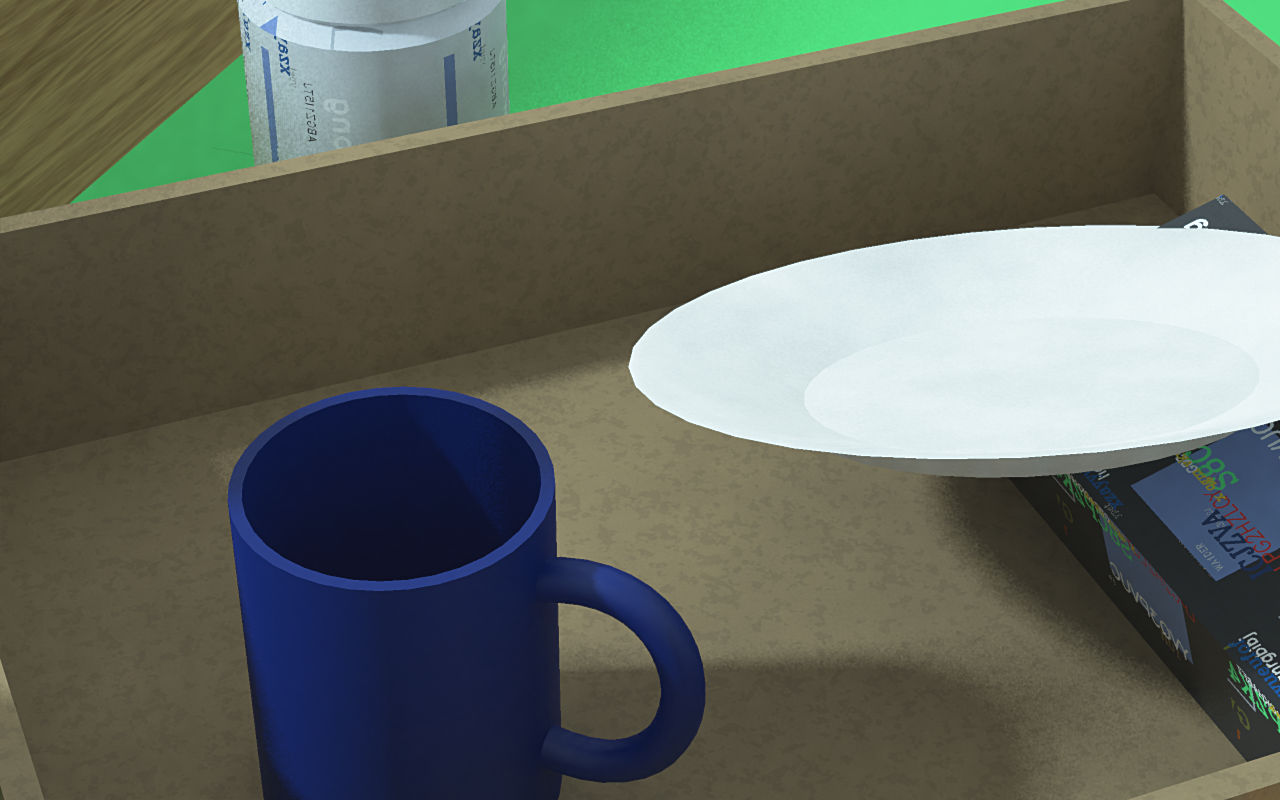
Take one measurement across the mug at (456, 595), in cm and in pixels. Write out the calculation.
Actual size ≈ 8.5 cm
Endpoints: (242, 621), (630, 574)
Size in the image = √((630 - 242)² + (621 - 574)²) = 391 px
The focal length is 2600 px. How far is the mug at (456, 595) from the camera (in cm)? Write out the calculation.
Depth = focal length × actual size / size in the image = 2600 × 8.5 / 391 = 56.5 cm
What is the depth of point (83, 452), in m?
0.71
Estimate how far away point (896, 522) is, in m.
0.69
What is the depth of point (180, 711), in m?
0.63
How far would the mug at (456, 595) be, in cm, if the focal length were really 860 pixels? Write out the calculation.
Depth = focal length × actual size / size in the image = 860 × 8.5 / 391 = 18.7 cm
